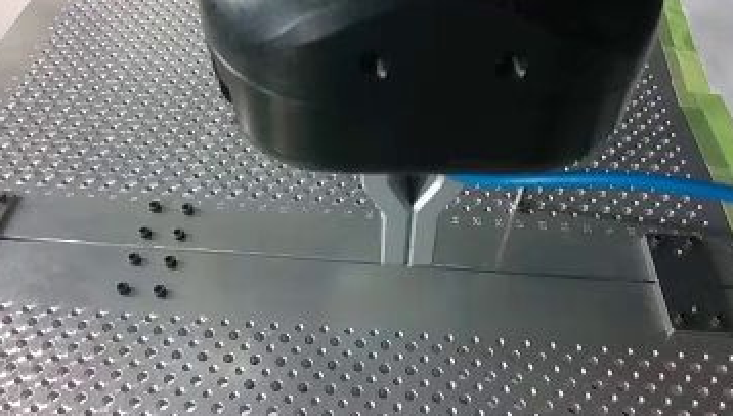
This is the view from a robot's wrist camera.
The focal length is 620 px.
distance camera point (273, 404)
Roughly is fine.

45 cm.

What's the range from the camera to point (719, 208)? Roughly is fine.

59 cm.

Point (148, 333) and point (273, 404): distance? Roughly is fine.

12 cm.

Would point (302, 330) be farther from the viewpoint than point (138, 37)? Return a boolean.

False

Tell me the distance between the camera and point (148, 333). Roughly is fine.

49 cm.

